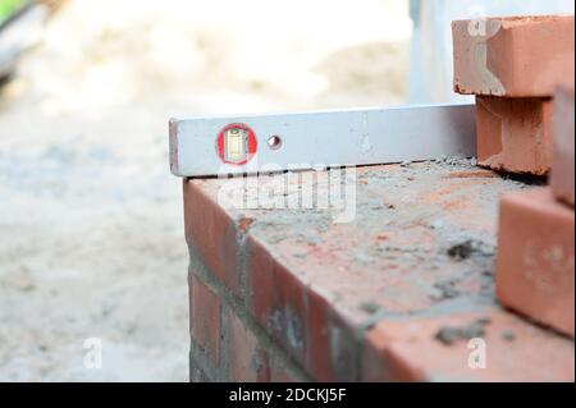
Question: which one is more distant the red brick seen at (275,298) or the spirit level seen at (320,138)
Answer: the spirit level

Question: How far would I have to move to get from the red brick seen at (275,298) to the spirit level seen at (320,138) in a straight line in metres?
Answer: roughly 0.311 metres

